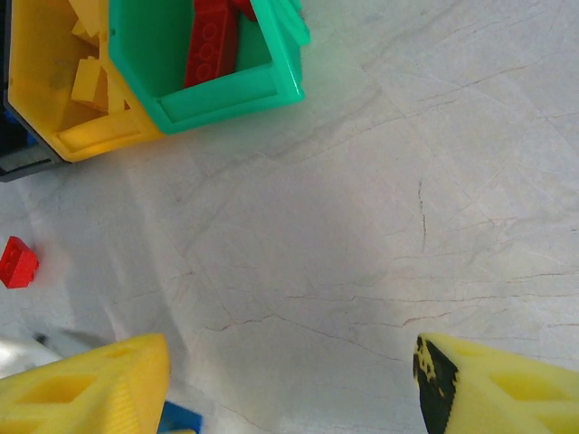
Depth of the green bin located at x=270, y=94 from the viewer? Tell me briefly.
The green bin located at x=270, y=94 sits about 9.3 inches away.
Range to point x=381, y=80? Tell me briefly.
Depth: 9.4 inches.
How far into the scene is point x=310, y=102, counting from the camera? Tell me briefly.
The depth is 10.2 inches.
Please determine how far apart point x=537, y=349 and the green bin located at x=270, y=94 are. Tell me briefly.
~8.5 inches
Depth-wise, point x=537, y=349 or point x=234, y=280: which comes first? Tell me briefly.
Closer: point x=537, y=349
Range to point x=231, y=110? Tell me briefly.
Point x=231, y=110 sits about 9.9 inches away.
